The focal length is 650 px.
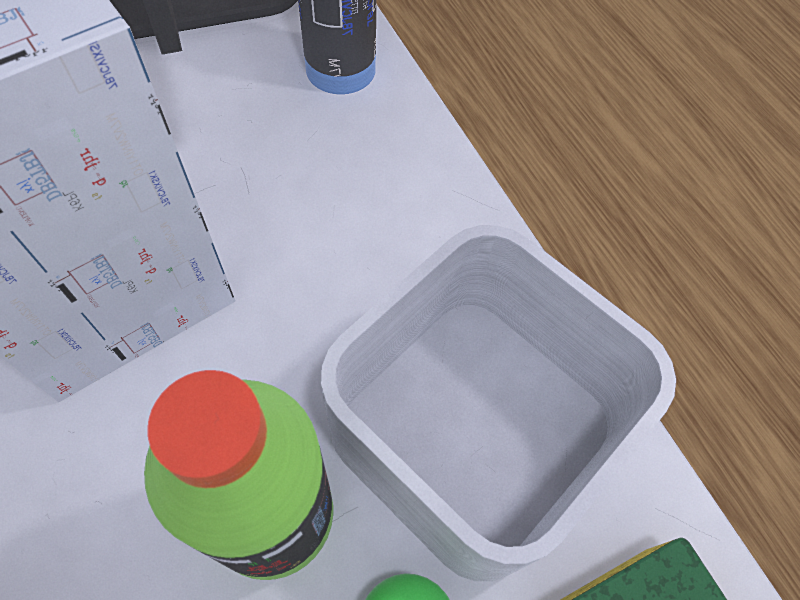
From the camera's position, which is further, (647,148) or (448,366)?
(647,148)

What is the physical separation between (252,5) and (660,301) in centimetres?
89.8

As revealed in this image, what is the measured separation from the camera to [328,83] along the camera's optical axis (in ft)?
1.36

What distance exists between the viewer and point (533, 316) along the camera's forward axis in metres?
0.32

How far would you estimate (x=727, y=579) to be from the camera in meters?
0.29

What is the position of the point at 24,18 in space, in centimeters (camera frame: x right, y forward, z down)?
(-11.1, 19.3, -8.3)

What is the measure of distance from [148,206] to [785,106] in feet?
4.81

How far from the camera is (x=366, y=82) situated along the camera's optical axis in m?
0.42

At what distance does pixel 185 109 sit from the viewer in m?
0.41

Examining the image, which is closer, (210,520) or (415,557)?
(210,520)

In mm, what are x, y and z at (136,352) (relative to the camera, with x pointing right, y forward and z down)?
(-131, 326, 26)

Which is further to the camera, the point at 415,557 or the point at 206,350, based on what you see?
the point at 206,350

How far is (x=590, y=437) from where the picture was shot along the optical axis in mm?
318

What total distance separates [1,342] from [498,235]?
0.689 feet

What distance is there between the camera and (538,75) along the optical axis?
4.487 ft

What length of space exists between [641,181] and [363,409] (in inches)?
42.49

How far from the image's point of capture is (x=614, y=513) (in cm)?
30.5
